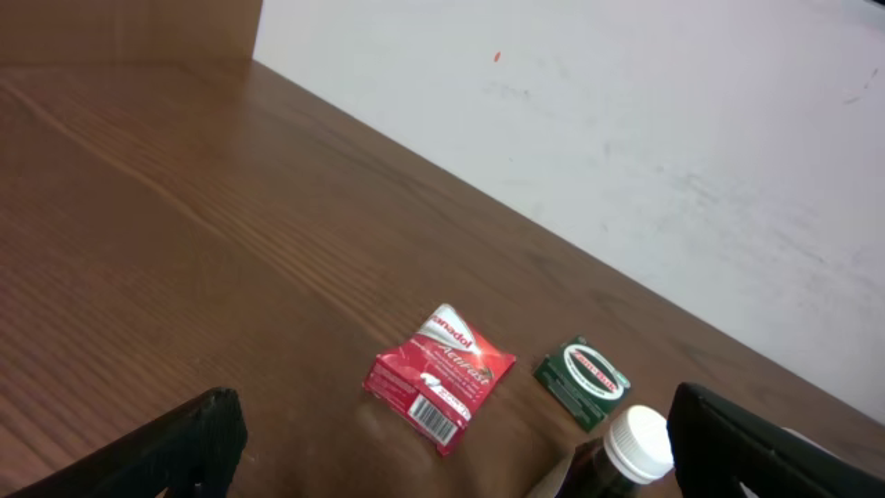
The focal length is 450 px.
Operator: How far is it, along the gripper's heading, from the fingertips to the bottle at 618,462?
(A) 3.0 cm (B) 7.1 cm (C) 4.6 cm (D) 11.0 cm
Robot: (B)
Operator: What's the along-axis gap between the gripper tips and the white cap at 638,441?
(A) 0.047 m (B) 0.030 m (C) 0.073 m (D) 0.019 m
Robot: (C)
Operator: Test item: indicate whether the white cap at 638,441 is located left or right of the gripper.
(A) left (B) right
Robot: (B)
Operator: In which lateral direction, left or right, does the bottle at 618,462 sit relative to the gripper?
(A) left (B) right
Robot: (B)
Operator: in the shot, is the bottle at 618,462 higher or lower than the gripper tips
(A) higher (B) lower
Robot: (B)
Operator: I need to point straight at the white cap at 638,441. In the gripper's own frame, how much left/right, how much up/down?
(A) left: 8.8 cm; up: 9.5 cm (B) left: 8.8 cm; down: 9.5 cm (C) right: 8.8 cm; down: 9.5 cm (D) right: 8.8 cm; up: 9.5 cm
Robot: (C)
